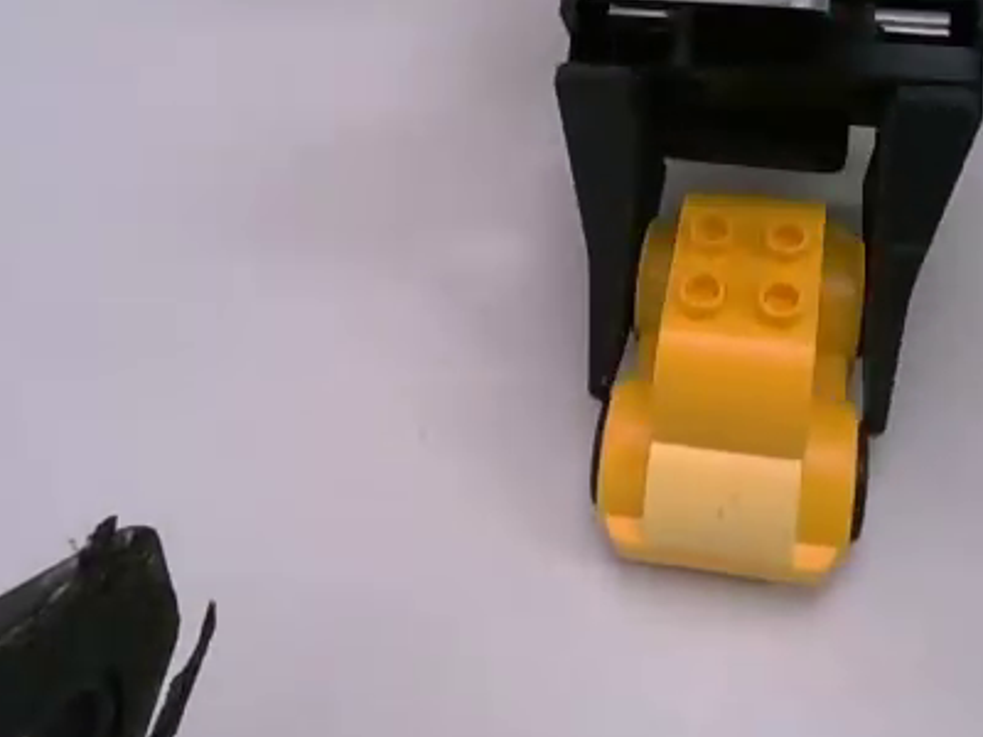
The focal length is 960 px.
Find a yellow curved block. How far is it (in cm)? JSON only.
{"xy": [733, 438], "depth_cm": 20.4}
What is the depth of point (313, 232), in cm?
29.7
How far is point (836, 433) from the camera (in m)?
0.207
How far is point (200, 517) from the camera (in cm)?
24.0
